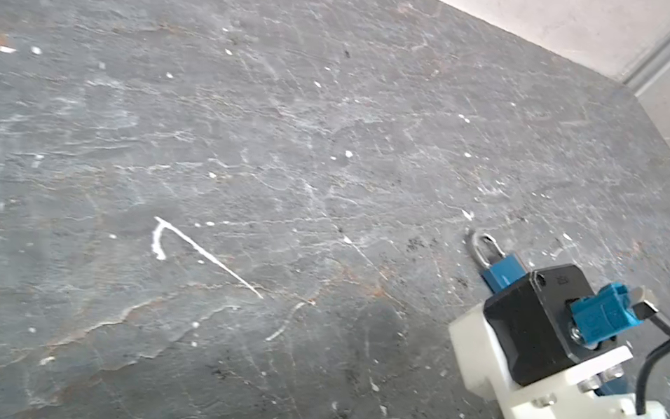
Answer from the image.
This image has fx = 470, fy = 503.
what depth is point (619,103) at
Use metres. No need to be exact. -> 0.73
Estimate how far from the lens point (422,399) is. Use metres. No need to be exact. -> 0.27
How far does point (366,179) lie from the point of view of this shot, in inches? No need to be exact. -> 14
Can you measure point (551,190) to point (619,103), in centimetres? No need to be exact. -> 36
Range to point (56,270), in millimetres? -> 225
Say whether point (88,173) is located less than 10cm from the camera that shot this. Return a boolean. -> false
